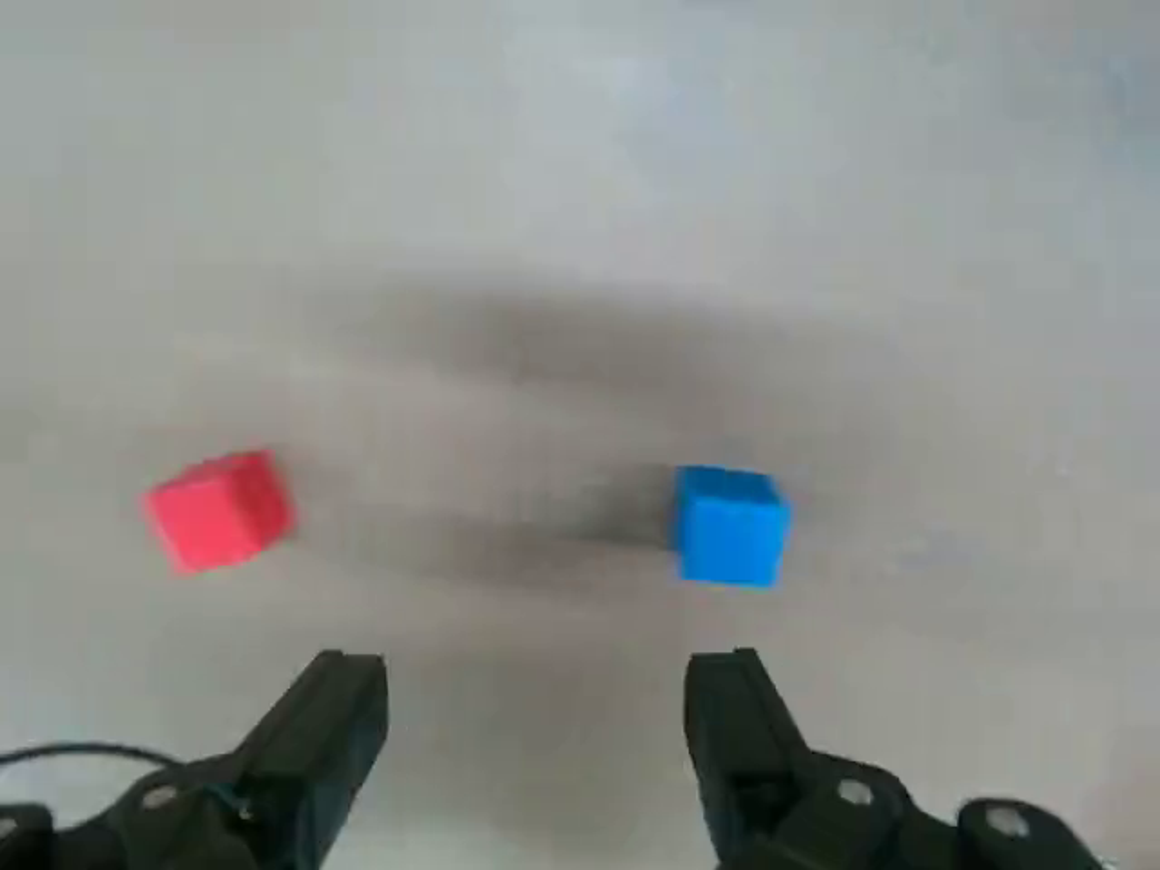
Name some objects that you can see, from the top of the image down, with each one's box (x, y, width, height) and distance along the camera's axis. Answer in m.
1. red cube: [147, 451, 147, 122], 0.259 m
2. blue cube: [674, 466, 116, 121], 0.253 m

